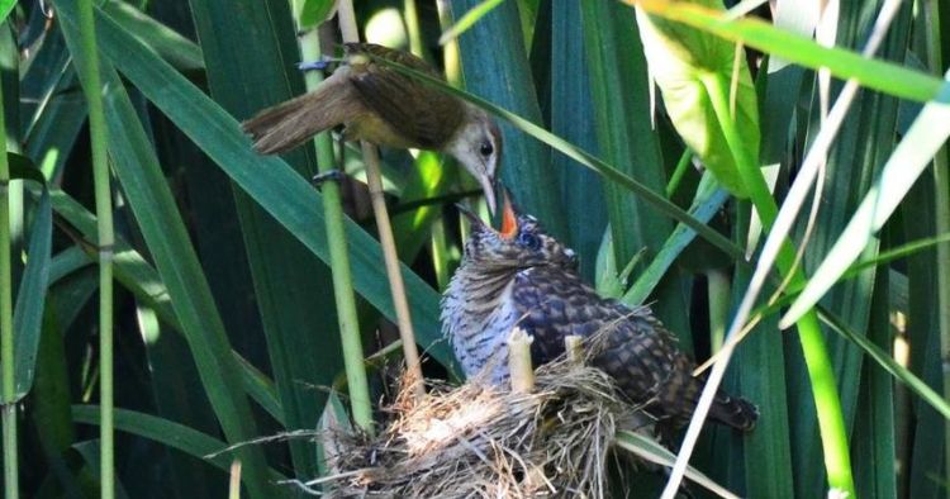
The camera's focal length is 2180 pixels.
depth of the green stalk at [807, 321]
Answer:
127.3 centimeters
